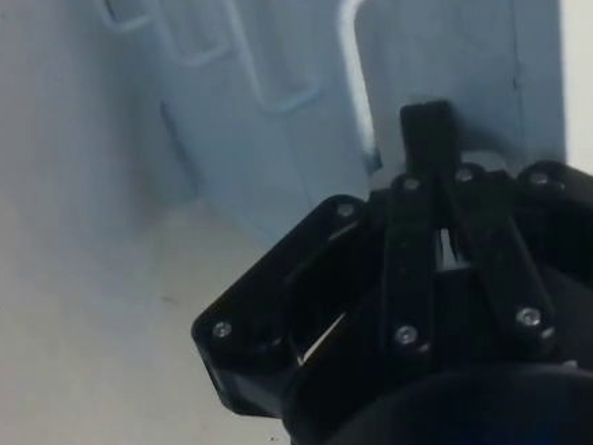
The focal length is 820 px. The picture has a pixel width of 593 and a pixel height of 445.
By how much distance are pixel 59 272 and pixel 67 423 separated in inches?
4.77

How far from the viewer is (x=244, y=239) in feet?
1.985

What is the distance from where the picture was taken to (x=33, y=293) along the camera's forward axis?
0.535 meters

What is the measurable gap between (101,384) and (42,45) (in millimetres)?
241

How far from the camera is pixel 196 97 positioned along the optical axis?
46.2cm

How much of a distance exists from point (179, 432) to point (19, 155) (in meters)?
0.262

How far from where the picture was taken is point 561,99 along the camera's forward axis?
206 millimetres

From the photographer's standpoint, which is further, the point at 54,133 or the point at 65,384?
the point at 65,384

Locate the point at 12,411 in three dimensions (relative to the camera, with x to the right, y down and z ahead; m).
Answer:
(-0.191, 0.128, 0.560)

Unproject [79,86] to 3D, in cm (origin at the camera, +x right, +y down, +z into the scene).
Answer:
(-12.8, -8.0, 49.9)

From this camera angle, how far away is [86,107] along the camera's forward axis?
0.506 m

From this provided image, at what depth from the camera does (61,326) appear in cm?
55.4

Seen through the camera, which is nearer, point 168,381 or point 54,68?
point 54,68

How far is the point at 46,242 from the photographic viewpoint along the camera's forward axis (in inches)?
20.70

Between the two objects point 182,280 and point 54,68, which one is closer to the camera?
point 54,68

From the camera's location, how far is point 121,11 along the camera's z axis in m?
0.495

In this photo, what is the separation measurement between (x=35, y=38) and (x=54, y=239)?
125 millimetres

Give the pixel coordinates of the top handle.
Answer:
(353, 49)
